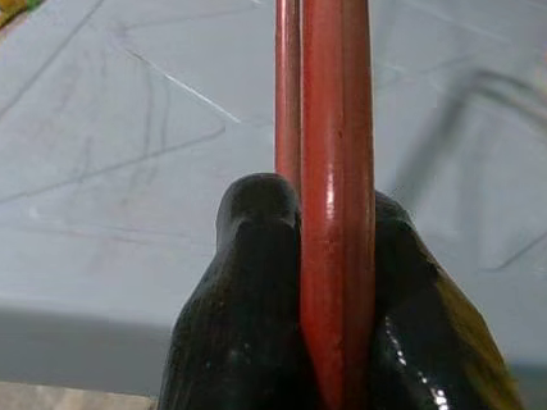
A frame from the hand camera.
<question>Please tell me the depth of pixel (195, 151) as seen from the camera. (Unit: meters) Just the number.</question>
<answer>0.203</answer>
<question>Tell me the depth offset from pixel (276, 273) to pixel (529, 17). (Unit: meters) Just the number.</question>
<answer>0.337</answer>
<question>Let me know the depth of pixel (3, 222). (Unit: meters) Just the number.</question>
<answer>0.161</answer>
